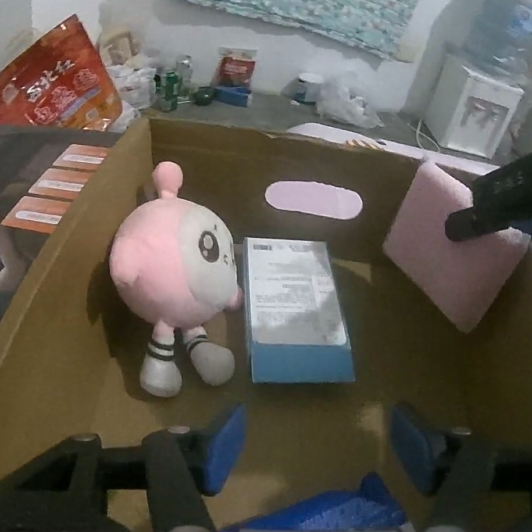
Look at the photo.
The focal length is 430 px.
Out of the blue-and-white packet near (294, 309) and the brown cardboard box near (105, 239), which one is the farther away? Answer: The blue-and-white packet.
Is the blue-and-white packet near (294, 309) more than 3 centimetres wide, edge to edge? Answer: Yes.
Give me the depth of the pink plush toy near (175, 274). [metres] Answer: 0.25 metres.
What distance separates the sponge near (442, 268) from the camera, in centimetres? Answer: 28 centimetres.
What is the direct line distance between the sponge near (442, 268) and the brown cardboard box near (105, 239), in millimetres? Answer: 219 millimetres.
